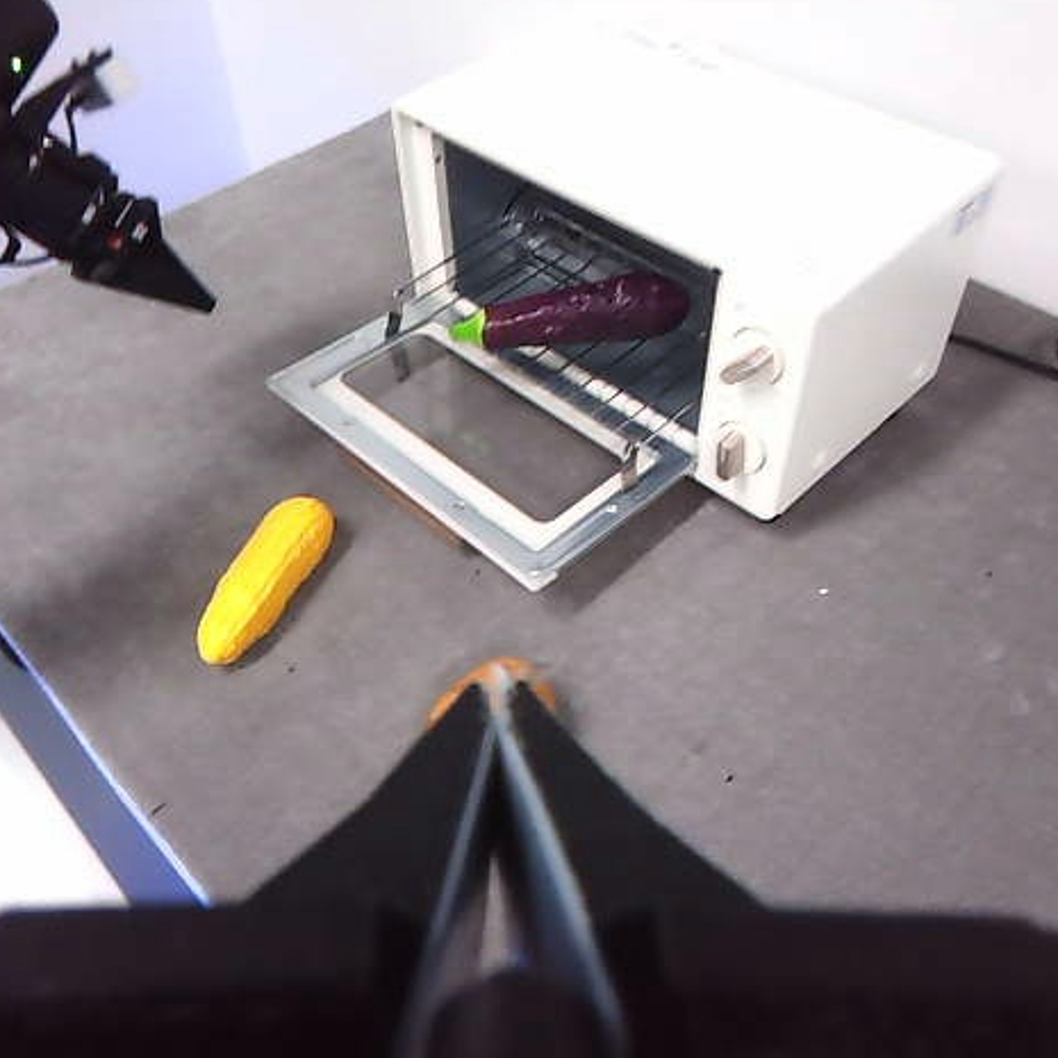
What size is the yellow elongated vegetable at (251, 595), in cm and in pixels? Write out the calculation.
Actual size ≈ 13.1 cm
Opposite edges: (205, 660), (319, 501)
Apparent size = √((319 − 205)² + (660 − 501)²) = 196 px
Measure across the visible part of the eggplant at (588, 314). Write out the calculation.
Actual size ≈ 16.1 cm
Opposite edges: (459, 341), (685, 295)
Apparent size = √((685 − 459)² + (341 − 295)²) = 231 px
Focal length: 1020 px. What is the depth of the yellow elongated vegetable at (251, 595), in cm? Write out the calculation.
Distance = focal length × actual size ÷ apparent size = 1020 × 13.1 ÷ 196 = 68.2 cm
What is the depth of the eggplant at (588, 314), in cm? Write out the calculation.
Distance = focal length × actual size ÷ apparent size = 1020 × 16.1 ÷ 231 = 71.1 cm
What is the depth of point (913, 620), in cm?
65.9
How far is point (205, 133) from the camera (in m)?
1.68
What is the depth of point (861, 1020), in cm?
5.3
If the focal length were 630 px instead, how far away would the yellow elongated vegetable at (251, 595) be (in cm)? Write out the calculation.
Distance = focal length × actual size ÷ apparent size = 630 × 13.1 ÷ 196 = 42.1 cm
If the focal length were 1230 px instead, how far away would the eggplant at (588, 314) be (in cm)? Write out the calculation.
Distance = focal length × actual size ÷ apparent size = 1230 × 16.1 ÷ 231 = 85.7 cm
